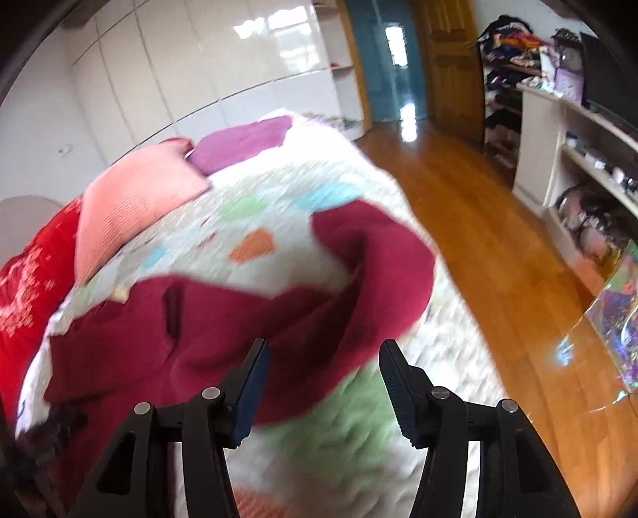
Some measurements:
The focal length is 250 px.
The distance of the wooden floor @ (498, 279) from pixel (306, 469) is about 98.8 cm.
The distance from the camera to pixel (290, 199) comes out to 33.3 cm.
The camera is separated from the wooden floor @ (498, 279) by 79.2 cm.
